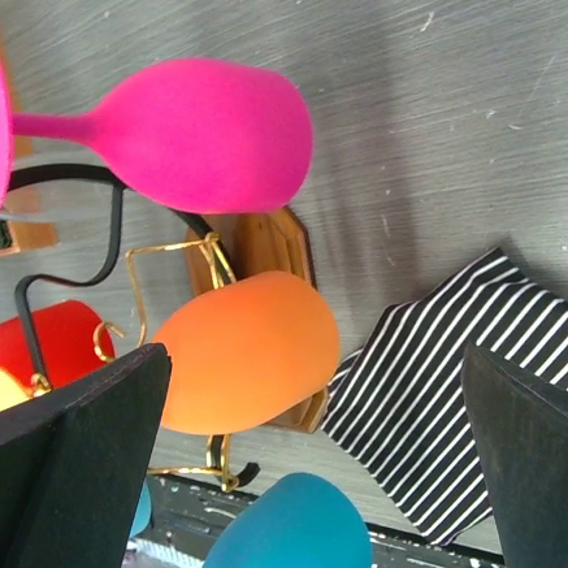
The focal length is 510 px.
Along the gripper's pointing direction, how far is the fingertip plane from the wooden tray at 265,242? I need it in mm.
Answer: The wooden tray at 265,242: 225 millimeters.
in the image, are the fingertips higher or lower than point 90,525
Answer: The fingertips are higher in the image.
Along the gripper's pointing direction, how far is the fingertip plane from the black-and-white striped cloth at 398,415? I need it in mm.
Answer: The black-and-white striped cloth at 398,415: 93 millimeters.
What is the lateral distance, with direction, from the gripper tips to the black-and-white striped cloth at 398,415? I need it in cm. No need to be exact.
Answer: For the black-and-white striped cloth at 398,415: 6 centimeters right.
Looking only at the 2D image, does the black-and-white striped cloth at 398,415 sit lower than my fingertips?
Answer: Yes.
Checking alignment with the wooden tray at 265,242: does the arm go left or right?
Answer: Should be left.
